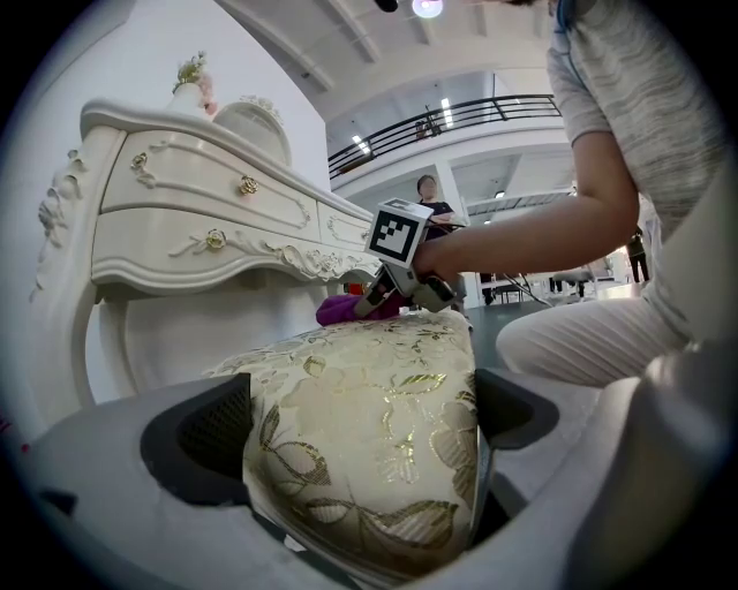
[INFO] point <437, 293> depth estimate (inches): 9.2
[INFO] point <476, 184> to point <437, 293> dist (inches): 176.9
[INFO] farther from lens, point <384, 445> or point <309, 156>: point <309, 156>
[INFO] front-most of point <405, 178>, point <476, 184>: point <405, 178>
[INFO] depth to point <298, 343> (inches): 7.1
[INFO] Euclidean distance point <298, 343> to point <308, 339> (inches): 0.7
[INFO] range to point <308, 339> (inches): 7.7
